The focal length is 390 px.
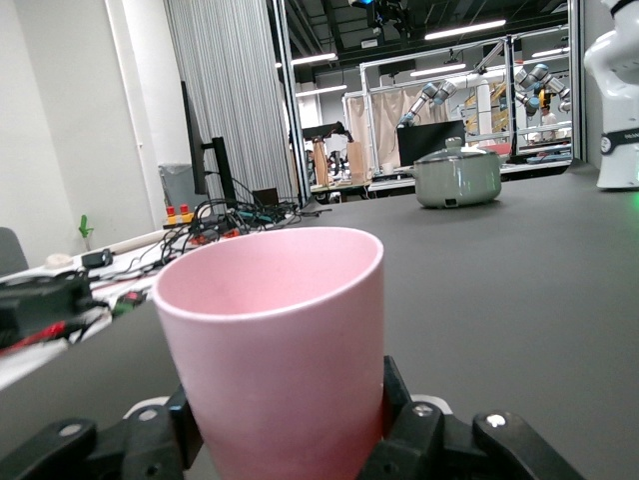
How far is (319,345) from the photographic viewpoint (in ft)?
0.287

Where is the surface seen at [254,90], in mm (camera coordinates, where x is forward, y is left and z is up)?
(2847, 506, 1134)

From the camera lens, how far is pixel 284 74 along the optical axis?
5.515 feet

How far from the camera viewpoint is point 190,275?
124mm

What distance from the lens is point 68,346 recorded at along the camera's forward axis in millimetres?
448

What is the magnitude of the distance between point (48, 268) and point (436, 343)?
122.6 cm

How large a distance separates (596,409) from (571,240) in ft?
1.419

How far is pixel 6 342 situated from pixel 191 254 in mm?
486

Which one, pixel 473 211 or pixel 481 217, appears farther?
pixel 473 211

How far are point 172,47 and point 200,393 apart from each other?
331.7 centimetres

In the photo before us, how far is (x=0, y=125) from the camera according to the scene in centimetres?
225.5

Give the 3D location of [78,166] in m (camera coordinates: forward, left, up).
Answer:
(2.608, 1.661, 0.528)

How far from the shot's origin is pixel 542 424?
21.3 centimetres

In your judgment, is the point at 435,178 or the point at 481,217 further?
the point at 435,178

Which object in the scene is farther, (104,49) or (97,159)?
(97,159)

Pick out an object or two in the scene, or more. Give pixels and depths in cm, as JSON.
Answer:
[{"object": "pink cup", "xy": [275, 335], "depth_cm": 8.3}]

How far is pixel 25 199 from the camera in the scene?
235.3 centimetres

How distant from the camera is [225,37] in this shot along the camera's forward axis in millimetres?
2788
